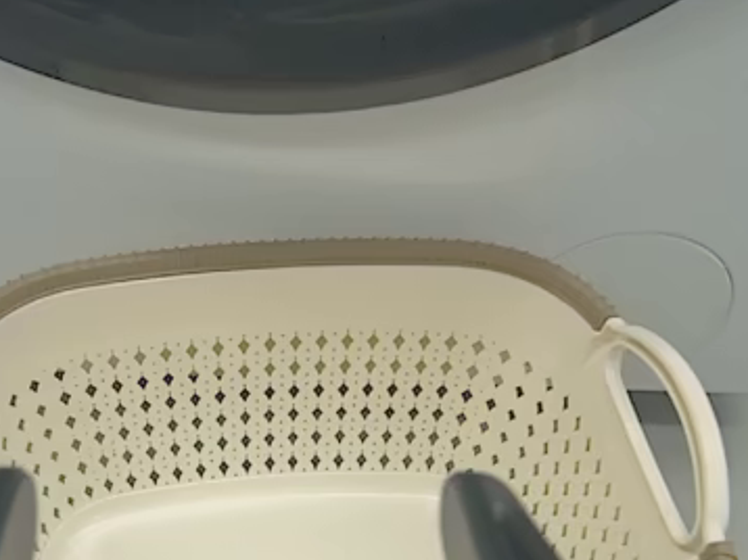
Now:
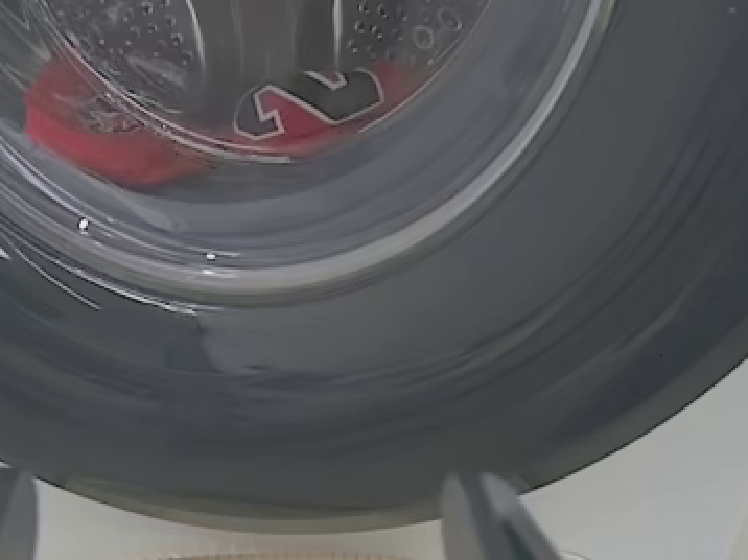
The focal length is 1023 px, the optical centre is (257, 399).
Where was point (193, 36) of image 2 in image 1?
out of view
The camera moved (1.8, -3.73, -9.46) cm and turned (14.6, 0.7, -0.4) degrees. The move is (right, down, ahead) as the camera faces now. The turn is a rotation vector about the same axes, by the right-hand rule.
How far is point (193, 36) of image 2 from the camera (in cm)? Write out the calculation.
Match in image 1: out of view, so can't triangulate
Depth by eye ≈ 50.3 cm
